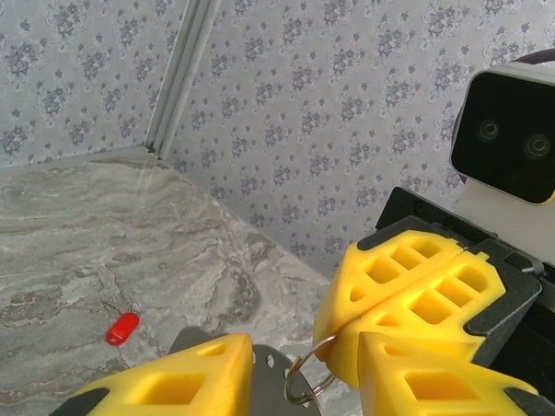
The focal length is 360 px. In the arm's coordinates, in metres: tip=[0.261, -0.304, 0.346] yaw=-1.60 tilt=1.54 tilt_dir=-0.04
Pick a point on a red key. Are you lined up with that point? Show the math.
Red key: at (127, 322)
Where the gripper would land if it went straight down: below the picture
Error right in the picture: about -0.087 m
Error up in the picture: about 0.259 m
Picture right, in the arm's axes = (cos(yaw), sin(yaw)) = (cos(-1.60), sin(-1.60)) = (-0.029, -1.000)
Picture up, in the arm's axes = (-sin(yaw), cos(yaw)) = (1.000, -0.029)
Move = error right * picture right + error up * picture up = -0.087 * (-0.029, -1.000) + 0.259 * (1.000, -0.029) = (0.262, 0.079) m
Target = tip + move = (0.261, -0.304) + (0.262, 0.079) = (0.523, -0.225) m
Distance to move = sqrt(0.262^2 + 0.079^2) = 0.274 m
Lined up (within 0.02 m)? 0.274 >= 0.02, so no
